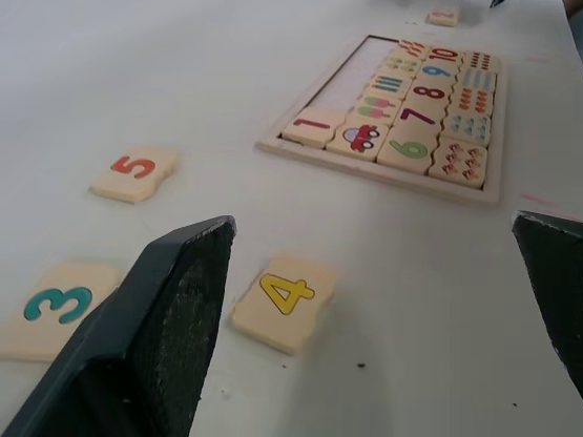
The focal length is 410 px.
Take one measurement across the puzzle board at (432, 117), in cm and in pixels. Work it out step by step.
Actual span ≈ 12.6 cm
Opposite edges: (310, 88), (503, 135)
Span in pixels = √((503 - 310)² + (135 - 88)²) = 199 px
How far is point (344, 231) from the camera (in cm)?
18.0
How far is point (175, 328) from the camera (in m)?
0.07
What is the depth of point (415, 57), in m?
0.33
